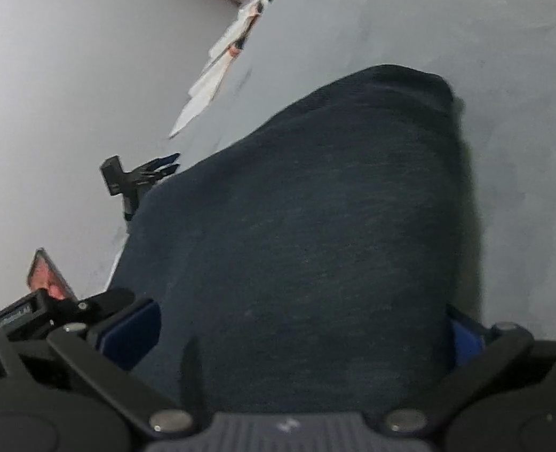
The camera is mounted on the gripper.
[request] From the camera's point of view, is pixel (5, 223) or pixel (161, 43) farther away?
[reply] pixel (161, 43)
[request] Quick check: how far is pixel (65, 176) from pixel (135, 36) (centimetres)?
[reply] 87
[request] How far apart, point to point, are pixel (144, 80) and pixel (81, 232) (centimetres)?
[reply] 84
